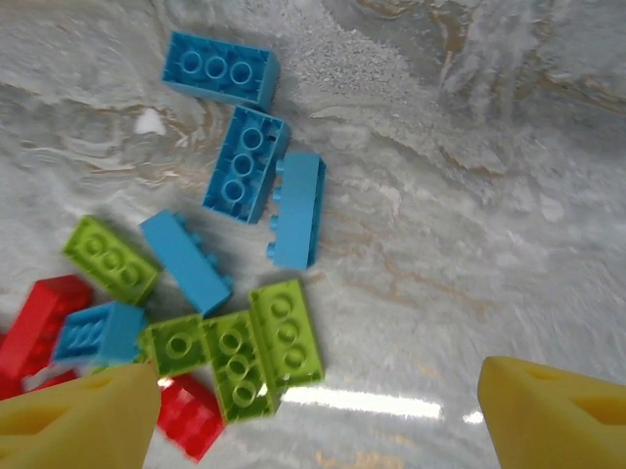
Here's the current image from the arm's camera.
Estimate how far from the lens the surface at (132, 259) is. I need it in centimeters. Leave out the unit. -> 25
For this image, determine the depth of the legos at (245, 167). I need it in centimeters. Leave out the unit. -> 23
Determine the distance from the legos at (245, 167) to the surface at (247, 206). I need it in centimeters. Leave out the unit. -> 2
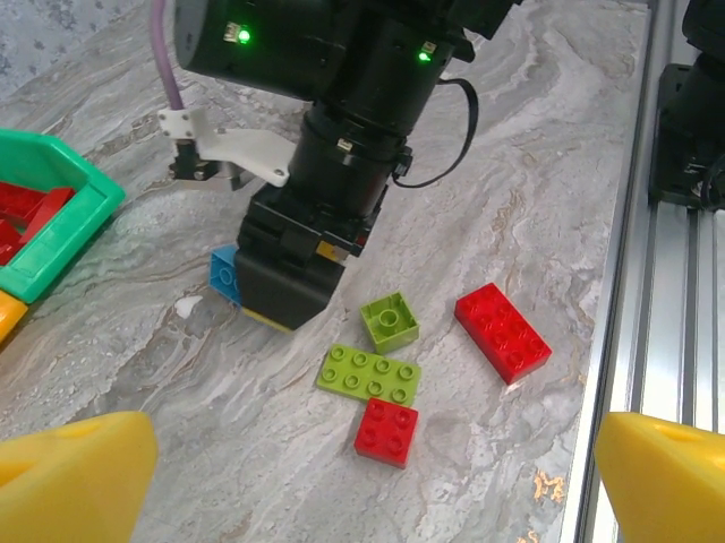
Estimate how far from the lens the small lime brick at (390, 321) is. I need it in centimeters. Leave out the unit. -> 31
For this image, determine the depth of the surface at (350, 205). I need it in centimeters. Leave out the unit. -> 25
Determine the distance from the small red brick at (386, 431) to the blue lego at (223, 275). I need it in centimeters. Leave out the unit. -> 16
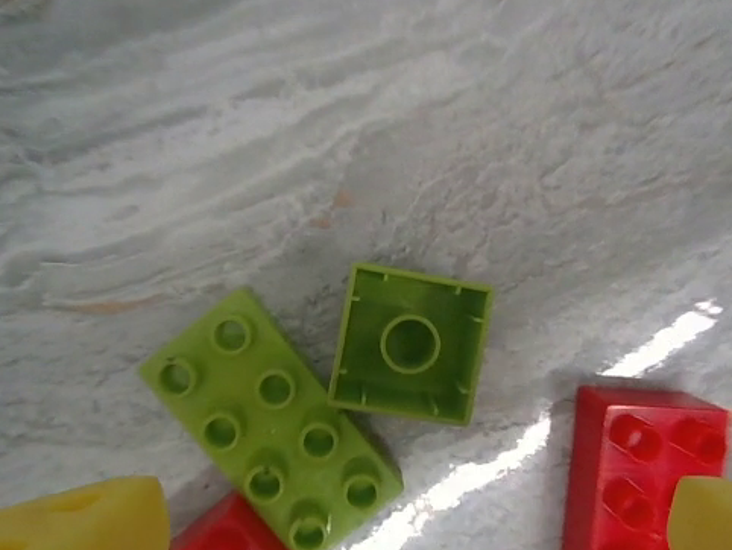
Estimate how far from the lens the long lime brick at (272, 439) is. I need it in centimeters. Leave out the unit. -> 14
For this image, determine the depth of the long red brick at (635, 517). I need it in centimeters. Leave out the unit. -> 13
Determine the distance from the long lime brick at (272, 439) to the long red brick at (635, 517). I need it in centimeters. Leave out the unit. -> 9
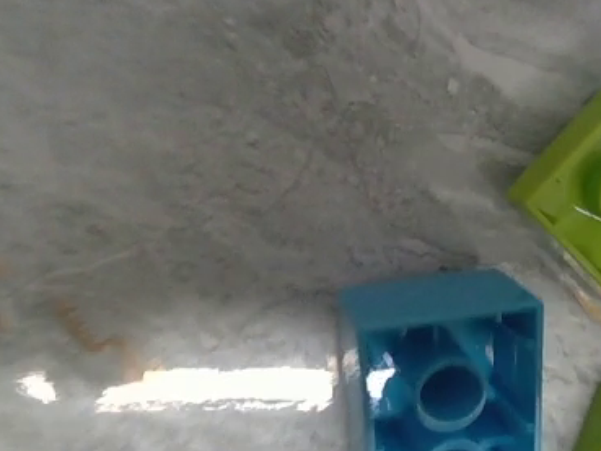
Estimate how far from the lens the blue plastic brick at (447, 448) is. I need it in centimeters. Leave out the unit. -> 11
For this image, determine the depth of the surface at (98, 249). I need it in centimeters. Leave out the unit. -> 12
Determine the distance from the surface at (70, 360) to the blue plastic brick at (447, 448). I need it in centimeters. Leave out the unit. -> 7
